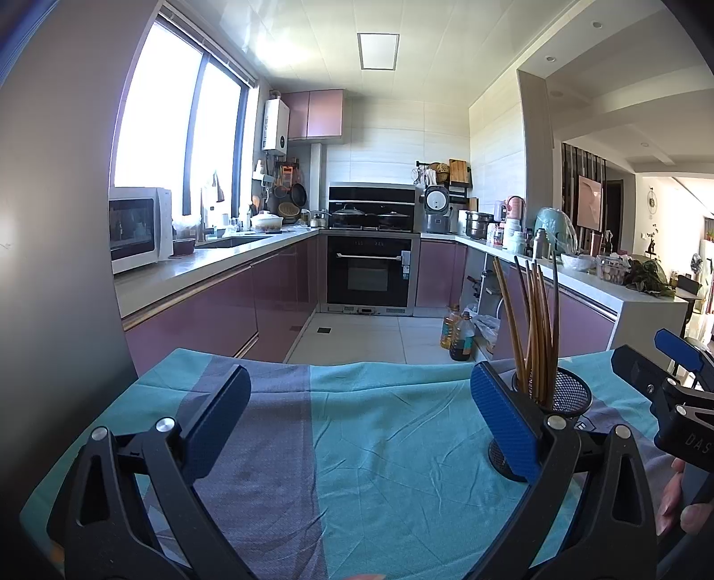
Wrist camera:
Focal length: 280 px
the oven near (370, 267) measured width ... 0.80 meters.
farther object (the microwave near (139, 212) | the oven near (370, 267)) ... The oven.
